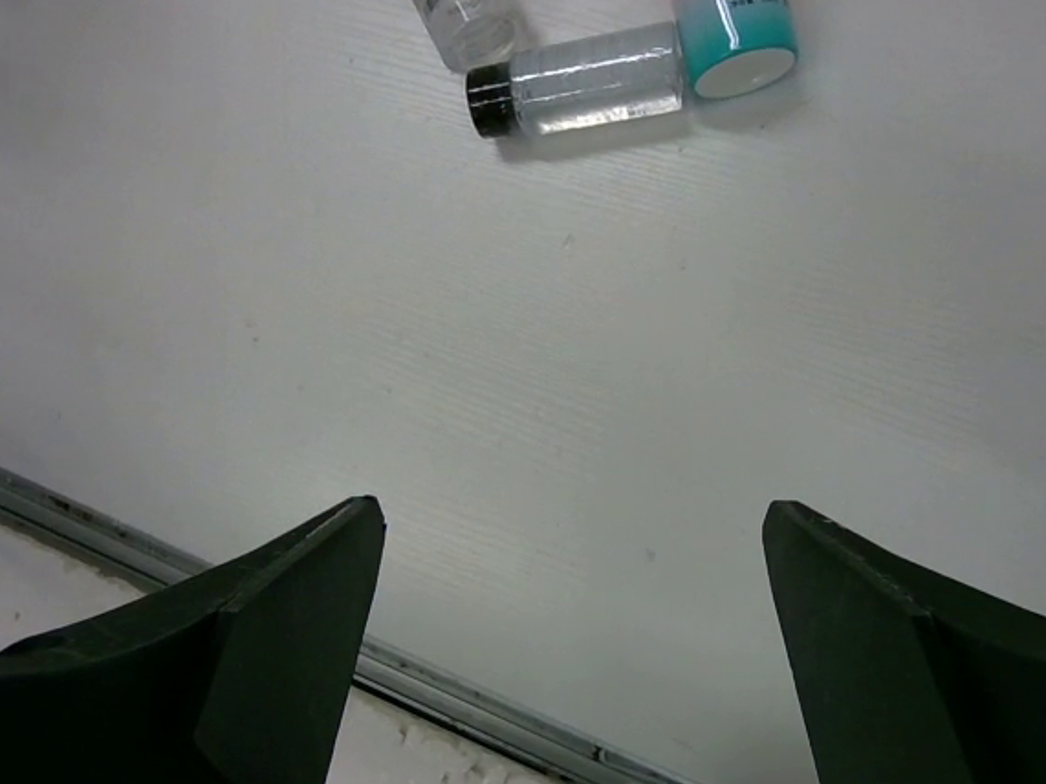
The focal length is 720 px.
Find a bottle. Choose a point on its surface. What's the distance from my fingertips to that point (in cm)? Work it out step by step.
Where the fingertips would meet: at (569, 514), depth: about 14.9 cm
Bottle: at (609, 77), depth: about 29.0 cm
Ahead = object depth - fingertip depth = 29.0 - 14.9 = 14.1 cm
Right of the fingertips: about 1.6 cm
Down from the fingertips: about -15.6 cm
Distance = sqrt(ahead^2 + right^2 + down^2) = sqrt(14.1^2 + 1.6^2 + (-15.6)^2) = 21.1 cm
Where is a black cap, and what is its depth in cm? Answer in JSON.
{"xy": [488, 85], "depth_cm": 30.2}
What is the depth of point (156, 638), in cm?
7.5
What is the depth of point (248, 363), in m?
0.37
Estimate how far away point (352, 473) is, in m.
0.36
